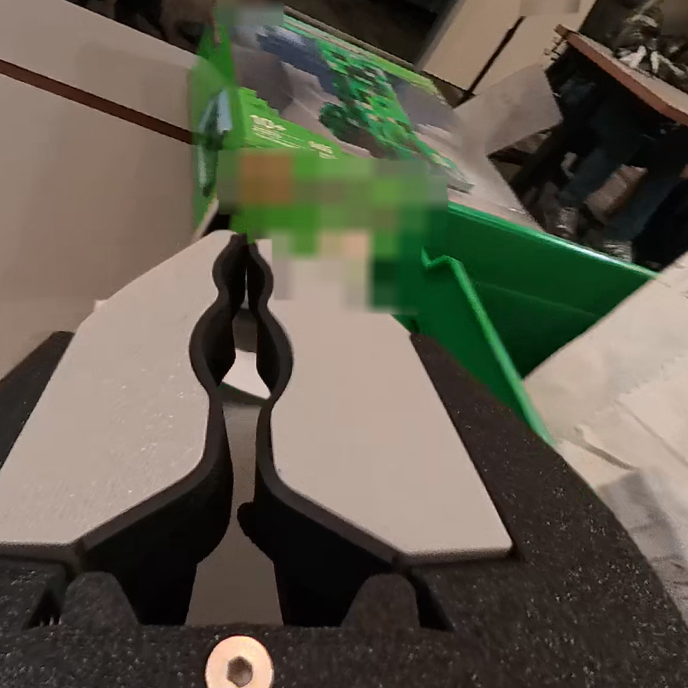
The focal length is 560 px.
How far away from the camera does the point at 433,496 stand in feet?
0.244

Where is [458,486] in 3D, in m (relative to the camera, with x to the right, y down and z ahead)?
(0.013, 0.017, 0.076)

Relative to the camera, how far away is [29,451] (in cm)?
7.0

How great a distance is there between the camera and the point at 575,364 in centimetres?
22.1

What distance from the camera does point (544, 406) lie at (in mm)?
216

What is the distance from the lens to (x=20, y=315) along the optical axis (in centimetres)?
23.0

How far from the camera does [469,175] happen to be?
16.11 inches

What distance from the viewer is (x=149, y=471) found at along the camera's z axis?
2.76 inches

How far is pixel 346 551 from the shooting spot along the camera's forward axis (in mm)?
70

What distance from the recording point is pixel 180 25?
2382mm

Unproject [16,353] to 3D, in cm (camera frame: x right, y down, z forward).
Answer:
(-13.8, 0.4, 21.7)

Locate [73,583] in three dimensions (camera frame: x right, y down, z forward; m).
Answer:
(-0.029, 0.025, 0.059)
